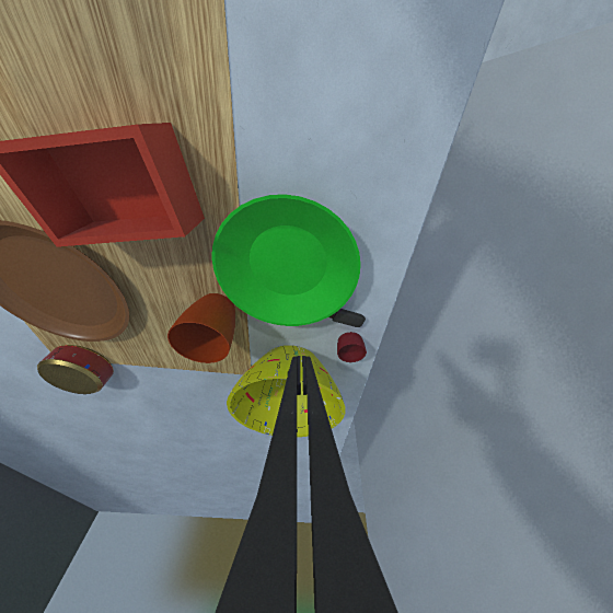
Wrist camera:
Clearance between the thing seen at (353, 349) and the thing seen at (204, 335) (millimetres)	134mm
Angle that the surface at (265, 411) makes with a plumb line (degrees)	22 deg
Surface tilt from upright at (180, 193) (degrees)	0 deg
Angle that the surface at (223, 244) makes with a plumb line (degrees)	56 deg
